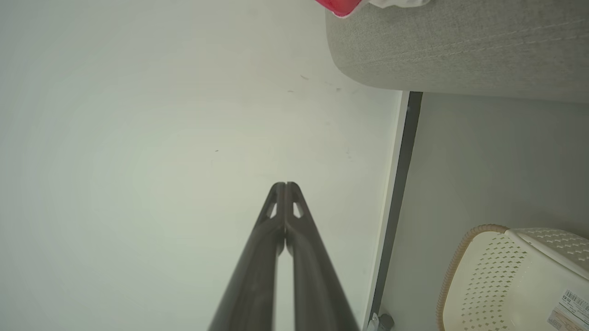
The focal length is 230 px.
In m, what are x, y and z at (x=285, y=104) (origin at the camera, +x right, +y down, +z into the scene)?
(-0.022, -0.210, 0.601)

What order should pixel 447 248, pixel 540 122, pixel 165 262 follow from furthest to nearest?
1. pixel 165 262
2. pixel 447 248
3. pixel 540 122

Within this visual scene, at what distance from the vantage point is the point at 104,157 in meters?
0.589

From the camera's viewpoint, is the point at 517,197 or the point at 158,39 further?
the point at 158,39

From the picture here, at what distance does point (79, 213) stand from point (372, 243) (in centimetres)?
96.8

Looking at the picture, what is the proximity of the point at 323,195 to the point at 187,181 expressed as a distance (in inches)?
16.47

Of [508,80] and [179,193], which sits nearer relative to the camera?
[508,80]

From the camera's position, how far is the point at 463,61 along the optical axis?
17.4 centimetres

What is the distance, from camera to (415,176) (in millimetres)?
712

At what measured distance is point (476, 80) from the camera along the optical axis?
18.9 centimetres

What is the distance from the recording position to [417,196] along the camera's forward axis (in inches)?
28.08

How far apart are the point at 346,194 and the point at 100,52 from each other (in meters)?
0.745

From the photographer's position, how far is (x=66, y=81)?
50.2 centimetres

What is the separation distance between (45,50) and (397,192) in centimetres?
101.4

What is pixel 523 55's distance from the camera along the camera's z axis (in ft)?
0.430

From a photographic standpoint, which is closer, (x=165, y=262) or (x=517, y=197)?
(x=517, y=197)

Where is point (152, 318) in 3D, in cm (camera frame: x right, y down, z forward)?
(-55.9, 53.4, 86.5)

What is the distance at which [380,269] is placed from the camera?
91.6 centimetres

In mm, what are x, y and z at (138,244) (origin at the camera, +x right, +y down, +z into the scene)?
(-503, 199, 718)

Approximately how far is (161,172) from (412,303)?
920 mm

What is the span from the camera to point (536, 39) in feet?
0.380

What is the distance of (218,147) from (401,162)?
1.846 feet

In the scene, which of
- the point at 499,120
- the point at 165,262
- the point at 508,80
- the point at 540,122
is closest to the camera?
the point at 508,80
